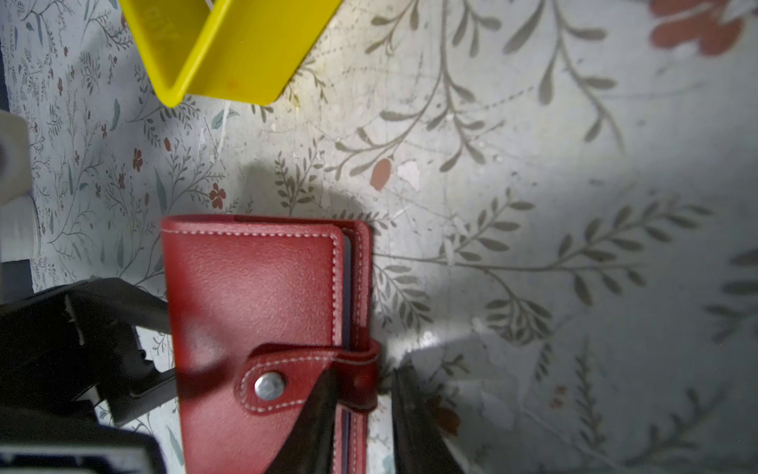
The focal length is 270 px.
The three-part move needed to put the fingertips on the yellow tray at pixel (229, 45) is 4.3 centimetres to the left, 9.9 centimetres up and 3.2 centimetres forward.
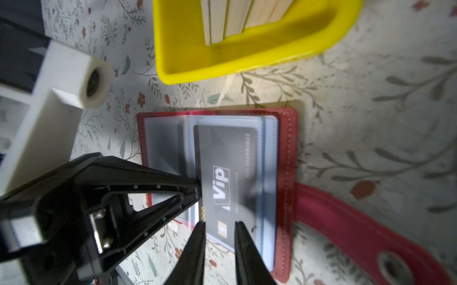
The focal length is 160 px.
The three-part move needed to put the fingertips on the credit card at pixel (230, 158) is 0.5 centimetres to the right, 3.0 centimetres up and 2.9 centimetres forward.
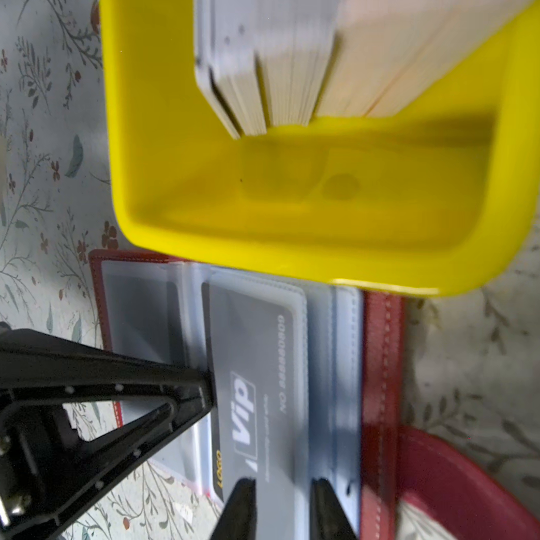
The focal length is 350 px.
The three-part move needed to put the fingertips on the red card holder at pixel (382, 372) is 2.5 centimetres to the right, 3.1 centimetres up and 1.3 centimetres forward.
